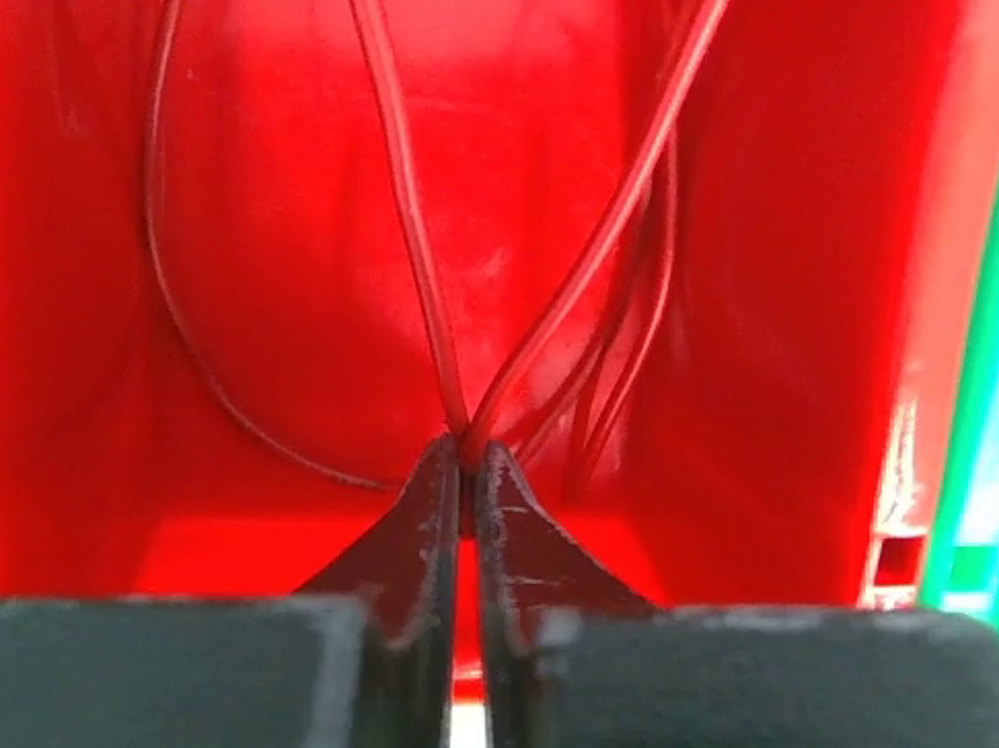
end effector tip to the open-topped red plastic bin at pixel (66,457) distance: 6.8 cm
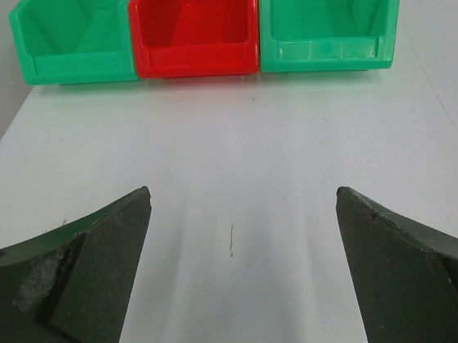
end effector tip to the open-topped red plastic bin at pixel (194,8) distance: 34.2 cm
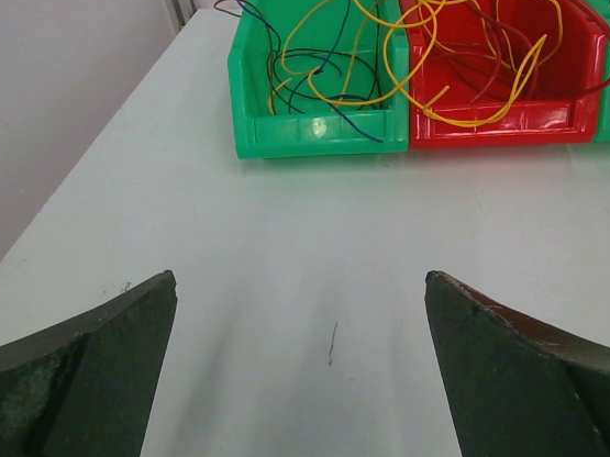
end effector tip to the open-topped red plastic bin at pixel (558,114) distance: 23.5 cm
